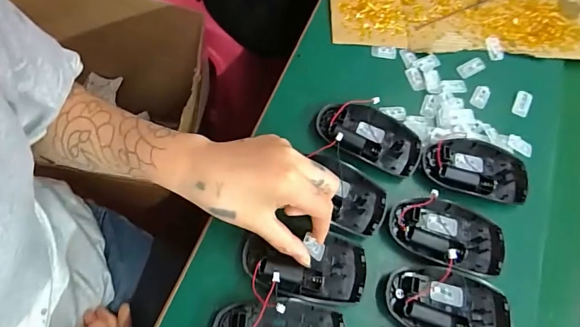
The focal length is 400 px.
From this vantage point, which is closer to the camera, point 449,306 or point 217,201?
point 217,201

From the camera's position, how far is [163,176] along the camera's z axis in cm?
31.8

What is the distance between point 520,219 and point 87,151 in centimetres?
43.0

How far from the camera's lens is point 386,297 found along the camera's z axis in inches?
13.86

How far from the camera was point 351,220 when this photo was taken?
1.220ft

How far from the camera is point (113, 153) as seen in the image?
335 mm

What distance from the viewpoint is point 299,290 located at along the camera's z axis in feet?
1.083

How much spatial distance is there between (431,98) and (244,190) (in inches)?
10.07

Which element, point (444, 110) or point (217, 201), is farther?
point (444, 110)

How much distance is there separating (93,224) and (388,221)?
324mm

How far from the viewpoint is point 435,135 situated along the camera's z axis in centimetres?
41.6

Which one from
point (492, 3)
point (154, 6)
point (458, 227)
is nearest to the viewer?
point (458, 227)

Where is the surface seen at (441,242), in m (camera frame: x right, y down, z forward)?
(0.133, 0.069, 0.360)

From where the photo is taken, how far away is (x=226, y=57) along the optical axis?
0.858m

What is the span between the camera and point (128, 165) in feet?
1.086

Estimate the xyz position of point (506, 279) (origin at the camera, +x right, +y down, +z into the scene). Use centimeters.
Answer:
(21.1, 11.3, 40.7)

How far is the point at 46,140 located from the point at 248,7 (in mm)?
449

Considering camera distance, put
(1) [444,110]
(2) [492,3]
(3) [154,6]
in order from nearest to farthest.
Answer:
(1) [444,110] < (2) [492,3] < (3) [154,6]

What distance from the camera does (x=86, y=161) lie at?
0.358 m

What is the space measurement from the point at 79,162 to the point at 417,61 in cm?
37.5

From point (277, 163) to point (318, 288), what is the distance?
0.115 metres

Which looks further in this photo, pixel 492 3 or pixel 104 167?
pixel 492 3

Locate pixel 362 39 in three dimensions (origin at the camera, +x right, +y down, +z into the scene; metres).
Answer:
(0.083, -0.144, 0.467)
